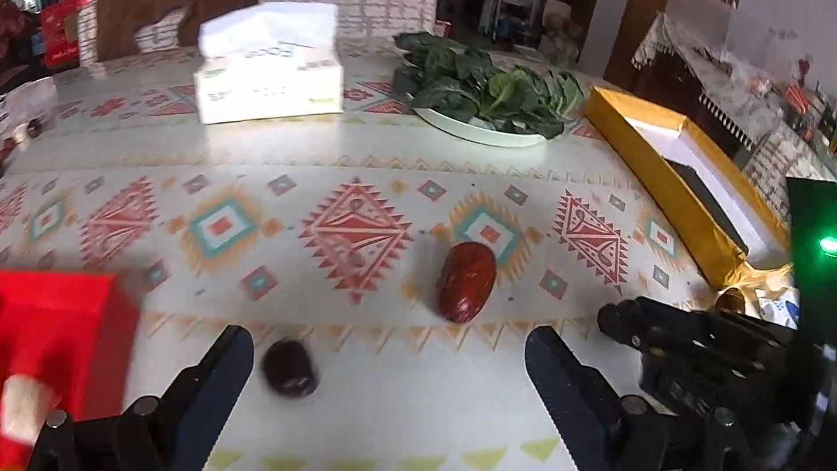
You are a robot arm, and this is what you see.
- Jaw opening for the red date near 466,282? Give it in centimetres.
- 2.9 centimetres
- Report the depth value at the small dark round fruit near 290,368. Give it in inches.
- 5.6 inches
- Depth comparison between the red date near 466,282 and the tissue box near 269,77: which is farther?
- the tissue box
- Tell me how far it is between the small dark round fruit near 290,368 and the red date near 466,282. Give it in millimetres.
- 97 millimetres
